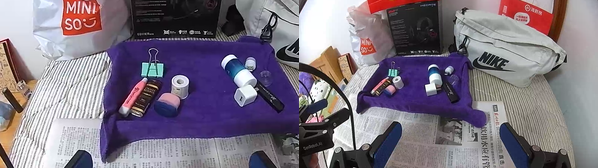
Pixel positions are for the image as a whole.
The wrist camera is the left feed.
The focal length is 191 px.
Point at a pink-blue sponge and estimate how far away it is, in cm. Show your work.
Pixel: (168, 103)
Opposite edges: (155, 102), (179, 107)
Size in pixels = sqrt((179 - 155)^2 + (107 - 102)^2) = 25 px
Physical size: about 3.8 cm
Depth = focal length * physical size / size in pixels = 191 * 3.8 / 25 = 29.0 cm
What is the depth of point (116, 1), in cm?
34.6
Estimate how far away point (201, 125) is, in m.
0.258
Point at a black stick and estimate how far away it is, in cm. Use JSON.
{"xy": [269, 96], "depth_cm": 32.0}
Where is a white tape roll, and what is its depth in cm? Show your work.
Pixel: (180, 86)
Opposite edges: (179, 97), (180, 75)
Size in pixels = sqrt((180 - 179)^2 + (97 - 75)^2) = 22 px
Physical size: about 3.8 cm
Depth = focal length * physical size / size in pixels = 191 * 3.8 / 22 = 33.0 cm
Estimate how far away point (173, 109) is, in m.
0.296
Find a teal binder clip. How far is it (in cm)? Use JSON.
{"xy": [152, 68], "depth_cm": 35.9}
